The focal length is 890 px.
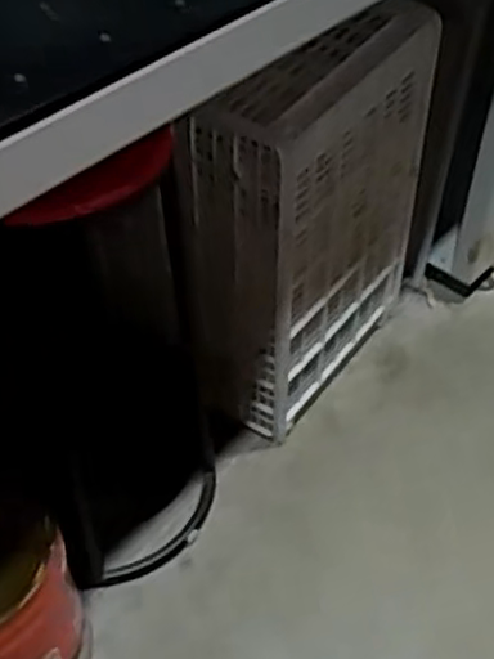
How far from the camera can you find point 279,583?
142.2 centimetres

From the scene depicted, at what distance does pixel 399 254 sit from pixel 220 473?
1.741ft

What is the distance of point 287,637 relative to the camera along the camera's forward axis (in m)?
1.372

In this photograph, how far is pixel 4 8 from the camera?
80.0 cm

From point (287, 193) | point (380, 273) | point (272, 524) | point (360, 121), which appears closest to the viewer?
point (287, 193)

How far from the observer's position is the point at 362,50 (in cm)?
129.8

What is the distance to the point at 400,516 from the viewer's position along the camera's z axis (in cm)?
150.7

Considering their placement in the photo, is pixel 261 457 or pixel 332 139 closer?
pixel 332 139

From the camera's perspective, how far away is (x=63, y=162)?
2.269ft

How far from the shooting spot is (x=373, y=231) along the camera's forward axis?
1.525m

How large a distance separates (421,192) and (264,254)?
48.8 cm

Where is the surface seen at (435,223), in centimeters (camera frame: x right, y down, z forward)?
(38.2, -21.5, 177.8)

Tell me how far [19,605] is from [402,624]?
24.43 inches

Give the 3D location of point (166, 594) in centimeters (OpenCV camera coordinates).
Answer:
(-12.2, 40.6, 139.0)

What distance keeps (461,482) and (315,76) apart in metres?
0.736

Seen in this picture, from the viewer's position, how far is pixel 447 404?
166.1 centimetres

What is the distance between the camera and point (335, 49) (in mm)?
1286

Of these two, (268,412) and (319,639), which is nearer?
(319,639)

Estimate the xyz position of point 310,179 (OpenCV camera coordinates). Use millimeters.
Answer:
(90, -210, 1243)

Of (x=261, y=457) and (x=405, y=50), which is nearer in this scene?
(x=405, y=50)

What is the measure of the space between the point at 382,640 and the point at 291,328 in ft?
1.646

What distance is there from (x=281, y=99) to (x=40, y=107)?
1.815 ft

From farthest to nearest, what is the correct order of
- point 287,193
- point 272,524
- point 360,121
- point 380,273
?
point 380,273 > point 272,524 > point 360,121 > point 287,193
